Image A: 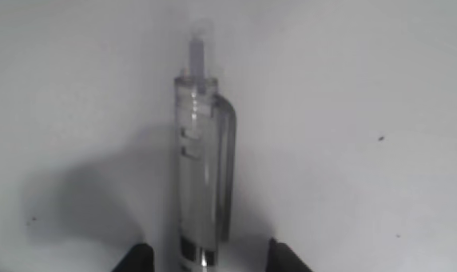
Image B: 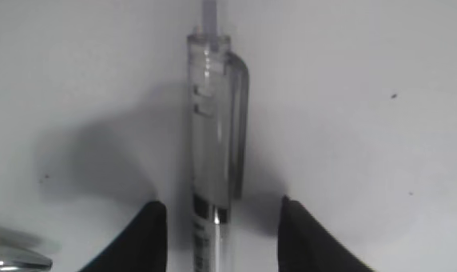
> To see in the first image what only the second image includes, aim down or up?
down
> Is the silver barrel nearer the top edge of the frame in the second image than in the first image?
yes
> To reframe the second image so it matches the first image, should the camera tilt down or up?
up
